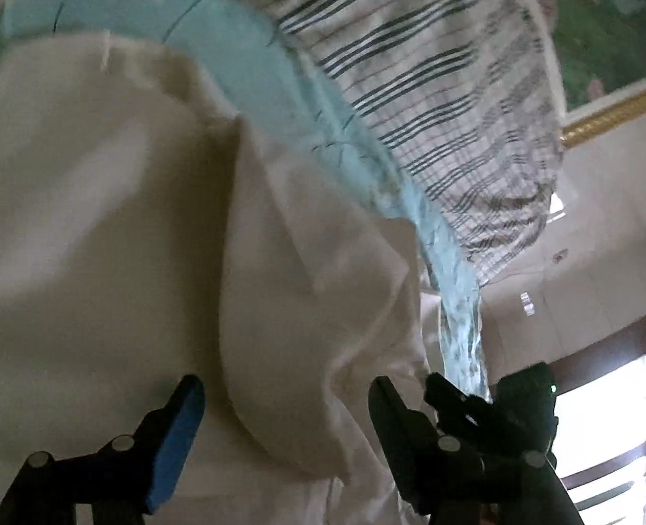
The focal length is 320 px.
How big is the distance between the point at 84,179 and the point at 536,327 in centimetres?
221.8

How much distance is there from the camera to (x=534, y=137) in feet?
1.710

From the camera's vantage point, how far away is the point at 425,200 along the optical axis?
0.541m

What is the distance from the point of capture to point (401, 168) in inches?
18.80

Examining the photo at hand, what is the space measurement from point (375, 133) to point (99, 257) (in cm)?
42.2

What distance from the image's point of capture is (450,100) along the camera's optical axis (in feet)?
1.322

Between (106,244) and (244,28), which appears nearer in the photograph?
(106,244)

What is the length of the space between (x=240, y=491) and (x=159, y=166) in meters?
0.177

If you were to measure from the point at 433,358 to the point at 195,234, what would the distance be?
34.2 centimetres

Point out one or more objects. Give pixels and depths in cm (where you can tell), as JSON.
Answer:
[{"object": "window", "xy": [624, 415]}, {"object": "large white garment", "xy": [87, 261], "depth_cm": 10.5}, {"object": "framed painting", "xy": [600, 16]}]

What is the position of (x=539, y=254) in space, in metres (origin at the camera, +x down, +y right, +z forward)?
(-0.069, 1.036, 1.249)

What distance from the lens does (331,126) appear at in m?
0.354

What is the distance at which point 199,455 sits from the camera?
116mm

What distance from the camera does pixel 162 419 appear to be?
0.076m

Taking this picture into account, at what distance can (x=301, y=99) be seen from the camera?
12.42 inches

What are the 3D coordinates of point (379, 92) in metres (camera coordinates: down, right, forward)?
(-0.233, 0.082, 0.384)

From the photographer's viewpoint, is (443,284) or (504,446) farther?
(443,284)

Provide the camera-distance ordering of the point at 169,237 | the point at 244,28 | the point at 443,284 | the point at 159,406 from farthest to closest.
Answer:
the point at 443,284
the point at 244,28
the point at 169,237
the point at 159,406
